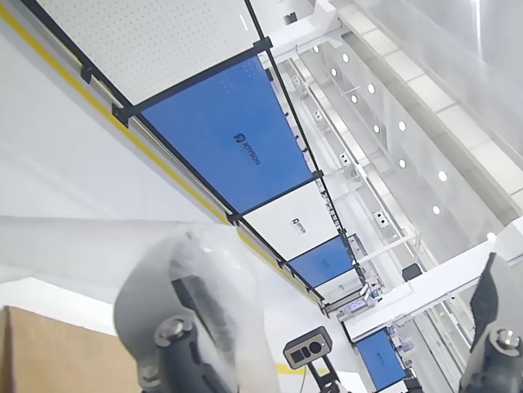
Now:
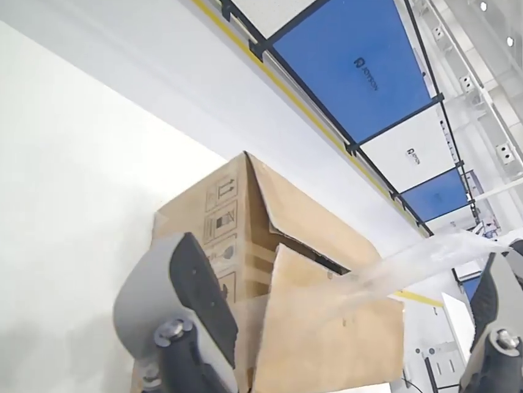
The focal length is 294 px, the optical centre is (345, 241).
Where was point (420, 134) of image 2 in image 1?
[304, 205]
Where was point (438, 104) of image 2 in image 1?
[318, 179]
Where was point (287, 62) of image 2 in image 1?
[157, 130]
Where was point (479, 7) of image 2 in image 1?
[350, 99]
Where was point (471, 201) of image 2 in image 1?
[355, 264]
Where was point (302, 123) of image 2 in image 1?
[176, 193]
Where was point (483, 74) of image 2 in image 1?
[357, 153]
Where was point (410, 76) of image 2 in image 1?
[291, 152]
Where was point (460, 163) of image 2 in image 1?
[342, 230]
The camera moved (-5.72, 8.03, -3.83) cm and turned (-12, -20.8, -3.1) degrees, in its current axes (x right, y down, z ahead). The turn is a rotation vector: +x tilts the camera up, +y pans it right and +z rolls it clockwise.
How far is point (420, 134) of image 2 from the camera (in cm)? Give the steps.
Same point in image 1: (304, 205)
Lens distortion: small
Corrected for the turn = (304, 205) rotated by (12, 20.8, 3.1) degrees = (417, 139)
Parallax in y = 139 - 134 = 5 px, too small to triangulate
Estimated depth: about 325.3 cm
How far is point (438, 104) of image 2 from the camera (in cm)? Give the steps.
Same point in image 1: (318, 179)
Lens distortion: small
Corrected for the turn = (318, 179) rotated by (12, 20.8, 3.1) degrees = (435, 108)
Parallax in y = 108 - 104 = 4 px, too small to triangulate
Estimated depth: about 290.5 cm
